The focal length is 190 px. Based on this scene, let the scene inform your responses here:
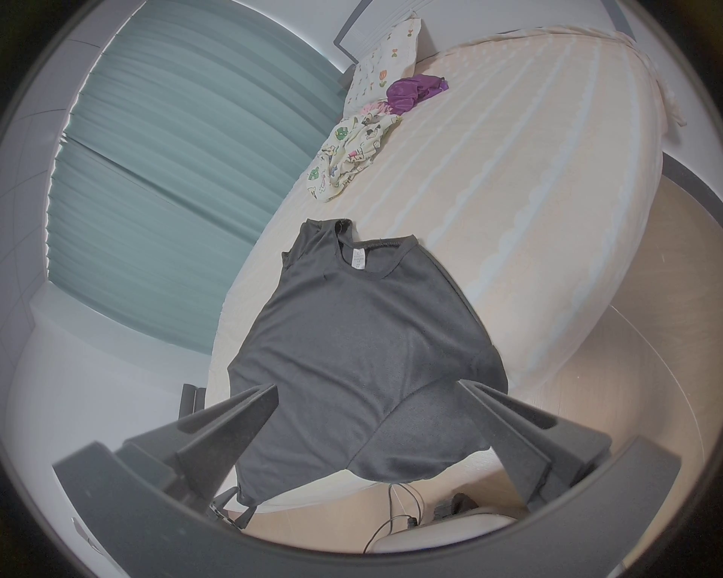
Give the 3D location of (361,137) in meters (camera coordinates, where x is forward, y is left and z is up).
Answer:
(0.410, 0.000, 0.376)

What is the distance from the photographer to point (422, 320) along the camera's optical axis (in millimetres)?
173

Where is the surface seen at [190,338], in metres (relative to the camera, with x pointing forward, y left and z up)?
(1.868, 2.081, -0.607)

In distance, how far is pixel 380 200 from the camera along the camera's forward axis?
31.9 cm

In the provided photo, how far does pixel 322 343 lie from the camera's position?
10.51 inches

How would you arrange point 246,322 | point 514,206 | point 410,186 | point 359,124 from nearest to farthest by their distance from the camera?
point 514,206 → point 410,186 → point 359,124 → point 246,322

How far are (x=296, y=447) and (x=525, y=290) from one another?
32.6cm

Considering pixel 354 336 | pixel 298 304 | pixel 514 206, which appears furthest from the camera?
pixel 298 304

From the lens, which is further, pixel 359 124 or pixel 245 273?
pixel 245 273

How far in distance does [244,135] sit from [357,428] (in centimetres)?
181.3

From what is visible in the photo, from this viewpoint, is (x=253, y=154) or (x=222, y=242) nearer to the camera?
(x=253, y=154)

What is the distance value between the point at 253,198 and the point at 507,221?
5.785ft

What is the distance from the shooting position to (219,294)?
176.5 centimetres

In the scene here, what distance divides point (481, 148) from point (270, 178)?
164.0 centimetres

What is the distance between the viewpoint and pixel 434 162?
255 mm

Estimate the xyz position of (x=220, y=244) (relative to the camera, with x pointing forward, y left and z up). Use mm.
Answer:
(1488, 1262, 402)

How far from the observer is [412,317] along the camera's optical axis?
18.2 cm

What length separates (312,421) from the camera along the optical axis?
220 millimetres

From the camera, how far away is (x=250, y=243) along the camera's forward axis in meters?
1.61

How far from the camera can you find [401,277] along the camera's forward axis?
0.21 m

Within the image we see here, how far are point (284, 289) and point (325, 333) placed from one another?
0.21 metres

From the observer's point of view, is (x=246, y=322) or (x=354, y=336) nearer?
(x=354, y=336)

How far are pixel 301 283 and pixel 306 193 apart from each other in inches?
21.71
